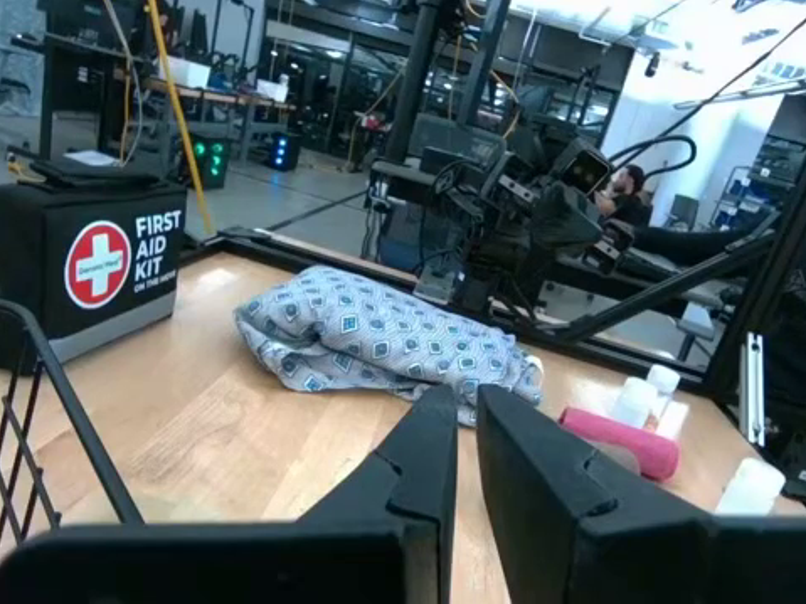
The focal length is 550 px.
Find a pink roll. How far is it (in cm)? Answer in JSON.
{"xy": [653, 450], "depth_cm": 48.6}
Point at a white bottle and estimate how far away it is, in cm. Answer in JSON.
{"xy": [758, 480], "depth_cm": 43.2}
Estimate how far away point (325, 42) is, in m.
4.535
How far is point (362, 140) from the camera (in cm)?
485.5
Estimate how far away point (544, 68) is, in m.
4.363
